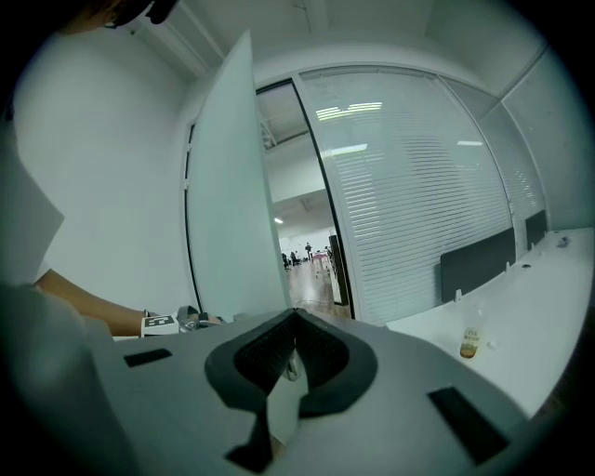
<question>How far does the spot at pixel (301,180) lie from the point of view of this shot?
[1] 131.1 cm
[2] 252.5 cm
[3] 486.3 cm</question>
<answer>2</answer>
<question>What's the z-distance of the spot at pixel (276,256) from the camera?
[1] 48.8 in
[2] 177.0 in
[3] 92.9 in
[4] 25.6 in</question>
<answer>4</answer>
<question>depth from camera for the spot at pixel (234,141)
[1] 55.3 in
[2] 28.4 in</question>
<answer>2</answer>
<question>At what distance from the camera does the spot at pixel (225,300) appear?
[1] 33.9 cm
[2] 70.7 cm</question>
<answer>2</answer>
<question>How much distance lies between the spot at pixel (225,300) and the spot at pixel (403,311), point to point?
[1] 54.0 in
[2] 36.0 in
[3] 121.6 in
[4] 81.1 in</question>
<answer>2</answer>
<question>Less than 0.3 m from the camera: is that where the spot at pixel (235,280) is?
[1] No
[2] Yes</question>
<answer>1</answer>
